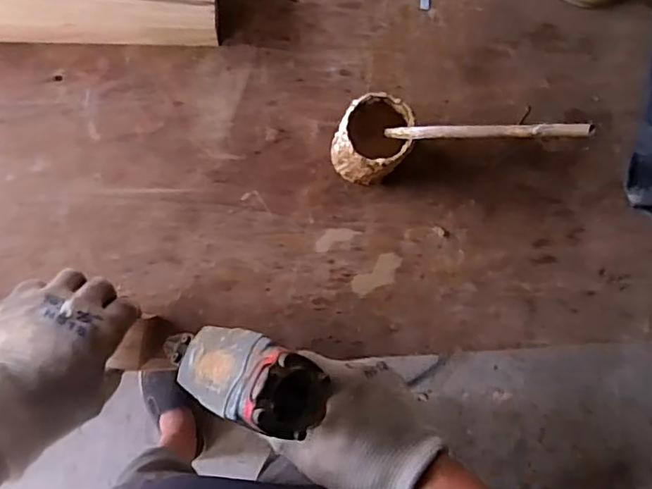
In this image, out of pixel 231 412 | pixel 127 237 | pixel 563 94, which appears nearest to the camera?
pixel 231 412

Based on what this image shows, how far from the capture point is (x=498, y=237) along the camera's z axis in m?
0.572

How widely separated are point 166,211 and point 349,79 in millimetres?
225

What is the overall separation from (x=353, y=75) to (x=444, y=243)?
19.5cm

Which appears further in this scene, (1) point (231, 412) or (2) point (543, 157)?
(2) point (543, 157)

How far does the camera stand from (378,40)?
571 mm

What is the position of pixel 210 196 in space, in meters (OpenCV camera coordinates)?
(-0.115, -0.047, 0.552)

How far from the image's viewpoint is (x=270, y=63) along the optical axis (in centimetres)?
56.1

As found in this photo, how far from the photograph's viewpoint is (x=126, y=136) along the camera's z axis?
54.5 centimetres

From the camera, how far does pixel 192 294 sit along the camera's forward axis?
1.795ft

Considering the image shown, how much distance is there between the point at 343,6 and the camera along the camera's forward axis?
0.565 metres

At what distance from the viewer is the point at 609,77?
0.597 metres

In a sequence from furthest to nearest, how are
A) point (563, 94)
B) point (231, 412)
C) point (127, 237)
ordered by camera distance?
1. point (563, 94)
2. point (127, 237)
3. point (231, 412)

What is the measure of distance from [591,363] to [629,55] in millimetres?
948

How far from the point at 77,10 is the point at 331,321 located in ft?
1.222

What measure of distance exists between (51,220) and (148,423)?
814 mm

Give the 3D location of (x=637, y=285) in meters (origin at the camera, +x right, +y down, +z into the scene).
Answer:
(0.332, 0.044, 0.593)

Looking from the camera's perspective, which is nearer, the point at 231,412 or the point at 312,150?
the point at 231,412

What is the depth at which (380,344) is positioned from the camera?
554 millimetres

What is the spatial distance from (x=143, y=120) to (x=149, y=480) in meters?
0.459

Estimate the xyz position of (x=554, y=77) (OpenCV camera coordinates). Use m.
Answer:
(0.246, -0.180, 0.599)

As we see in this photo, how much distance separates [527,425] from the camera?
4.397 feet

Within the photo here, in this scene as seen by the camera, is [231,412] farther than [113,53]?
No
